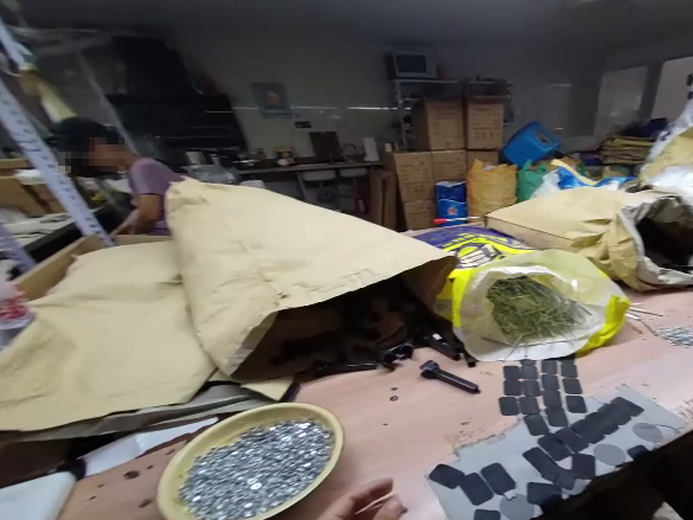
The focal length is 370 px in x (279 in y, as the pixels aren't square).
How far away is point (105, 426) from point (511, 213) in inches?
38.28

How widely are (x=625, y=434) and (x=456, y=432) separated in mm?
212

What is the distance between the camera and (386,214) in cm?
302.2

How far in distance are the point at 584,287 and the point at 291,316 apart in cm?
57.3

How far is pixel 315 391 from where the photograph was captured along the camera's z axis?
1.920 feet

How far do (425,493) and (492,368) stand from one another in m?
0.253

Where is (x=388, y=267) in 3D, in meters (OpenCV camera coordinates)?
(0.073, 0.016, 0.633)

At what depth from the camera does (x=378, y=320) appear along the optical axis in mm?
738

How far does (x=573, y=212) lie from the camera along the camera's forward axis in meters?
0.824

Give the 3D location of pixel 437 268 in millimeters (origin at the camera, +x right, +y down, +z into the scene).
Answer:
(164, 18, 659)

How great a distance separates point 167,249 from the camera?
3.295 ft

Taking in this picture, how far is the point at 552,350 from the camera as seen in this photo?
1.811ft

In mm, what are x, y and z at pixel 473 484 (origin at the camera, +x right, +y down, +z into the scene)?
(132, 323, 355)

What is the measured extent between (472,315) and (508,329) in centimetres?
12.1

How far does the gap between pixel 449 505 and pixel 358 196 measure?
3945 mm

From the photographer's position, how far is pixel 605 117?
4.266 meters

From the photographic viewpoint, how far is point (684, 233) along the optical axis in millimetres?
850

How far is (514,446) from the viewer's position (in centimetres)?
38.7
